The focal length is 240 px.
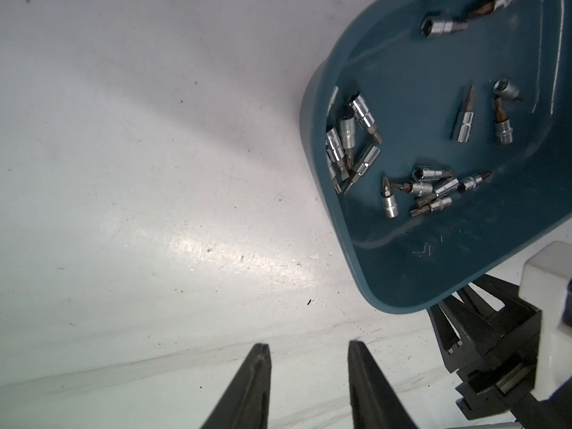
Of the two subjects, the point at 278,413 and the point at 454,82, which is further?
the point at 278,413

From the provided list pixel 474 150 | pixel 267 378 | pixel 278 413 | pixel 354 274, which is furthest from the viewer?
pixel 278 413

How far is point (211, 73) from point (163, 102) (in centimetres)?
3.1

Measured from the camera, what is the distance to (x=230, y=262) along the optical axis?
185 millimetres

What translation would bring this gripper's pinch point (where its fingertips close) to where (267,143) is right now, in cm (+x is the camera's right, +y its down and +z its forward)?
(-1.5, -9.4, 6.3)

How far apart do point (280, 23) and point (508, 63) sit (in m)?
0.182

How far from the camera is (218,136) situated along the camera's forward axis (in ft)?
0.487

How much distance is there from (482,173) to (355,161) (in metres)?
0.133

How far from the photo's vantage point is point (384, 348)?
0.951 ft

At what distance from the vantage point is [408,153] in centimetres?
18.7

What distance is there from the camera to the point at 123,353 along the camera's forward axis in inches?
7.51

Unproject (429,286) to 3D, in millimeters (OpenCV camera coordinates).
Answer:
(104, 49, 170)

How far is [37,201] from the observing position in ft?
0.450

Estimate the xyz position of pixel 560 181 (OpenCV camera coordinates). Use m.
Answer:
(0.230, -0.026, 0.191)

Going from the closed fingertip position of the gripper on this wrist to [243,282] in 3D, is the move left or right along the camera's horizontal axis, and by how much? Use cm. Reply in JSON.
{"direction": "left", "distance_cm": 3.8}

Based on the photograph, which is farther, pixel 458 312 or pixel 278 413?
pixel 278 413

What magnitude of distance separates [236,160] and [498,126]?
0.215 metres

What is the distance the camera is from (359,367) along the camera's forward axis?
7.6 cm

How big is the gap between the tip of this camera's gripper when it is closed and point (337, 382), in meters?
0.247

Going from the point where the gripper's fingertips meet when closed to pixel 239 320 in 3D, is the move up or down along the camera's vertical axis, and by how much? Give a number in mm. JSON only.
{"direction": "down", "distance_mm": 35}

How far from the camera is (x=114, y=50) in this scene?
12.2 centimetres

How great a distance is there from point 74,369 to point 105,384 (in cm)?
2.7

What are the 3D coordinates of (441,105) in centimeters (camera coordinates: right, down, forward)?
(11.9, -7.8, 17.8)

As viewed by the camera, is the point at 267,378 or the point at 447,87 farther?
the point at 447,87

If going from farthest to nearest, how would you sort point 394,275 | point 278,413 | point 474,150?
1. point 278,413
2. point 474,150
3. point 394,275

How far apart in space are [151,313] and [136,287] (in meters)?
0.025

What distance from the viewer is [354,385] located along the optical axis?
8.1 cm
